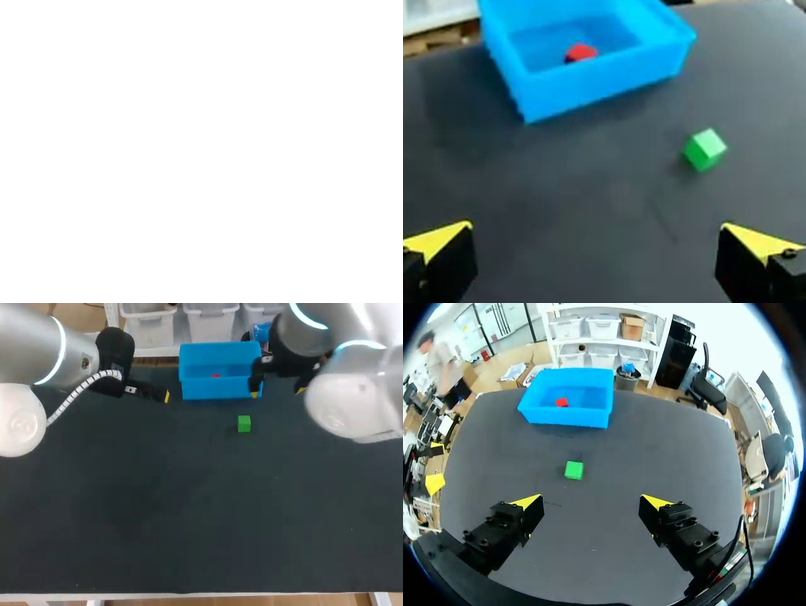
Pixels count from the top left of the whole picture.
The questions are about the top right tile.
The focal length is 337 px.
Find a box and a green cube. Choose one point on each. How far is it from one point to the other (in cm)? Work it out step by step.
Box: pixel (598, 81), depth ≈ 36.6 cm
Green cube: pixel (707, 147), depth ≈ 33.6 cm
Difference in the image plane ≈ 13.4 cm
Depth difference = 36.6 − 33.6 = 3.0 cm
Distance = √(difference in the image plane² + depth difference²) = √(13.4² + 3.0²) = 13.7 cm
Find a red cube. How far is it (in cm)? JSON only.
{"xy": [578, 50], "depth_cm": 40.1}
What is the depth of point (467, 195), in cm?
28.6
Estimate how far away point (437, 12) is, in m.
1.369
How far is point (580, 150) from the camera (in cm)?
34.2
